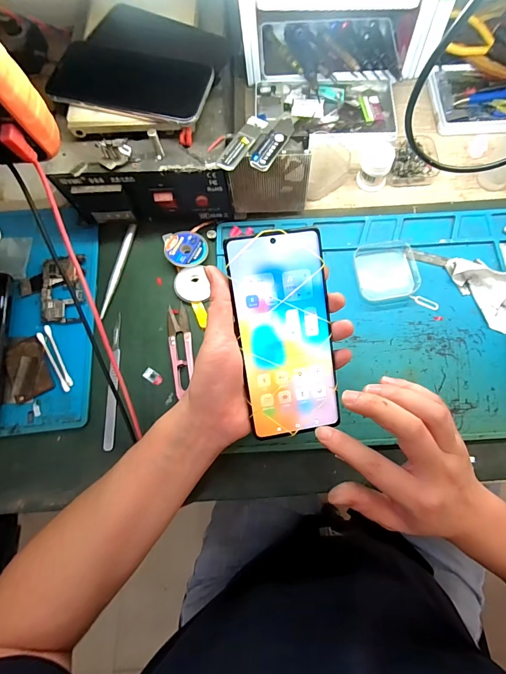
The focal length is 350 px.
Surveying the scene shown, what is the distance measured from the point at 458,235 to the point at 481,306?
85 mm

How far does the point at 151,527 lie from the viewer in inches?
11.49

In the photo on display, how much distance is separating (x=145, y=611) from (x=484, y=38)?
1389mm

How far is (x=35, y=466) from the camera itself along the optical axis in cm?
34.4

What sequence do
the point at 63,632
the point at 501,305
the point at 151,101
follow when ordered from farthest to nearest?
1. the point at 151,101
2. the point at 501,305
3. the point at 63,632

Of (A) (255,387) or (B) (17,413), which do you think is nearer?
(A) (255,387)

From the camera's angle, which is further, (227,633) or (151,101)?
(151,101)

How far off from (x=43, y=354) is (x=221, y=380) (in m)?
0.218

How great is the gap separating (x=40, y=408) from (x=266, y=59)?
0.494m

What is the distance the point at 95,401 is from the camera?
35.9 cm

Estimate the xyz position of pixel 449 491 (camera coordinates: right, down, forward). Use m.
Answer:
(0.139, 0.109, 0.234)

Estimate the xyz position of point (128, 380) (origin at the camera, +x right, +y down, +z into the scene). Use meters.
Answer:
(-0.121, 0.043, 0.359)

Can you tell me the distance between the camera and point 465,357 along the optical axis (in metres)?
0.333

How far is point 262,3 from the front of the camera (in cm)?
37.2

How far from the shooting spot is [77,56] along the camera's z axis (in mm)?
332

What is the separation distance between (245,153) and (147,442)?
0.865 ft

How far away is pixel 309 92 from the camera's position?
1.466 ft

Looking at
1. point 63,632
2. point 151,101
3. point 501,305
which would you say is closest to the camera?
point 63,632

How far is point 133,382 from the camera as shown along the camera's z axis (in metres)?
0.359

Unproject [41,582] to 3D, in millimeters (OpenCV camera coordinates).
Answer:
(-152, 178, 271)

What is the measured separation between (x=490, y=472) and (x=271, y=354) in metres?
0.235

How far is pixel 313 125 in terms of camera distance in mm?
431

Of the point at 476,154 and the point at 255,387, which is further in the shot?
the point at 476,154
